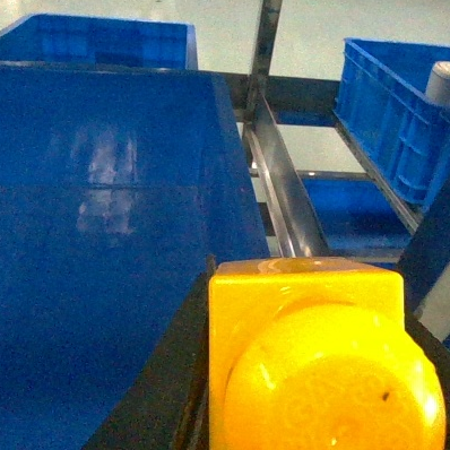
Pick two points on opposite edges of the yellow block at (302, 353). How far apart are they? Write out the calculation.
Physical span ≈ 3.1 cm
Opposite edges: (209, 353), (424, 353)
Apparent span = 424 − 209 = 215 px
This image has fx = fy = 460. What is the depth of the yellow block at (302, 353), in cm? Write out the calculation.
Distance = focal length × physical span ÷ apparent span = 460 × 3.1 ÷ 215 = 6.6 cm
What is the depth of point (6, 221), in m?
0.56
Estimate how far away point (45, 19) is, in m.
0.93
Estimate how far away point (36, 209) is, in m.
0.58
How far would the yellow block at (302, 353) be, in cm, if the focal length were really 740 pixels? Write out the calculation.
Distance = focal length × physical span ÷ apparent span = 740 × 3.1 ÷ 215 = 10.7 cm
